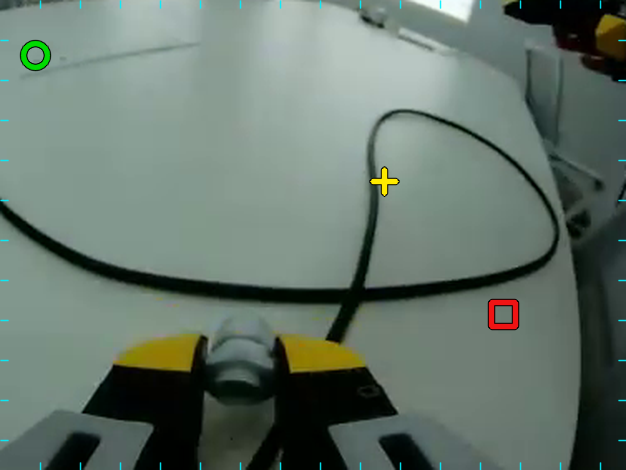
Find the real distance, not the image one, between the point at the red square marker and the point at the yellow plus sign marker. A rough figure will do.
14 cm
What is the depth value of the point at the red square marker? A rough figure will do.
20 cm
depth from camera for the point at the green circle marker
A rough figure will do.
31 cm
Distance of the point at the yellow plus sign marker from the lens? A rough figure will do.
28 cm
